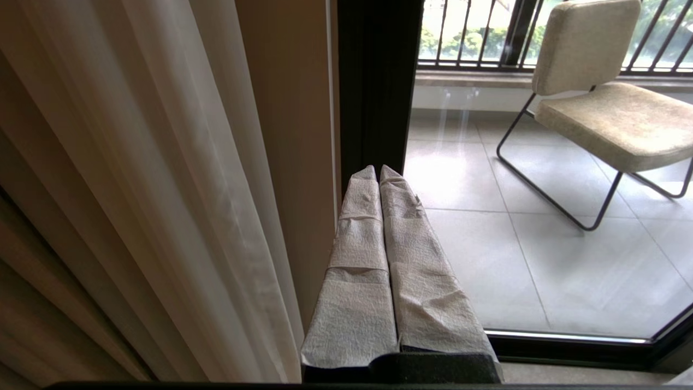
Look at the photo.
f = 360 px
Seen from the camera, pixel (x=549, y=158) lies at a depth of 1853mm.
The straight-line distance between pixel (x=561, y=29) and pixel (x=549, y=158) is 641mm.
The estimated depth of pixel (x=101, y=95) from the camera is 302mm.
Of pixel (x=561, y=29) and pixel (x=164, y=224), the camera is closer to pixel (x=164, y=224).
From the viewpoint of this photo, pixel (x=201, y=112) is 362mm away.
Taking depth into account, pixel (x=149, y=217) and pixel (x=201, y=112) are 127mm apart.
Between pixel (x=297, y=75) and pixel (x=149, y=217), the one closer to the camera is pixel (x=149, y=217).
